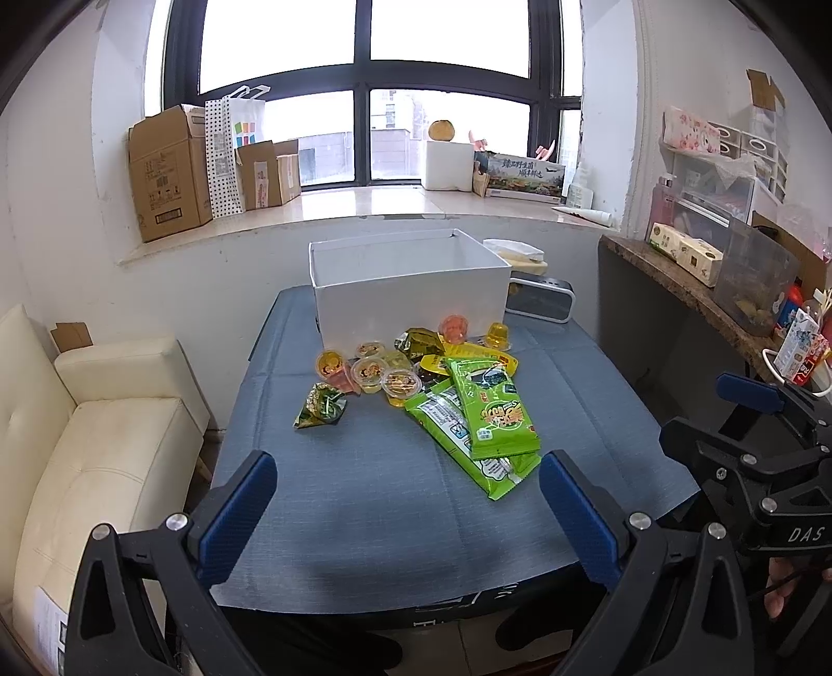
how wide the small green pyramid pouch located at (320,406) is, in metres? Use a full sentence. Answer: The width across the small green pyramid pouch located at (320,406) works out to 0.043 metres.
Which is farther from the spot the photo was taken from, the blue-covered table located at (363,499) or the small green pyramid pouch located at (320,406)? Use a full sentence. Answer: For the blue-covered table located at (363,499) versus the small green pyramid pouch located at (320,406), the deeper object is the small green pyramid pouch.
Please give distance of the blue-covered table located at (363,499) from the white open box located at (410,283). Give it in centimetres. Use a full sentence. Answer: The distance separating the blue-covered table located at (363,499) and the white open box located at (410,283) is roughly 26.9 centimetres.
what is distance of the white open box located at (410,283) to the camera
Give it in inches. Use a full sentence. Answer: The range from the camera to the white open box located at (410,283) is 16.2 inches.
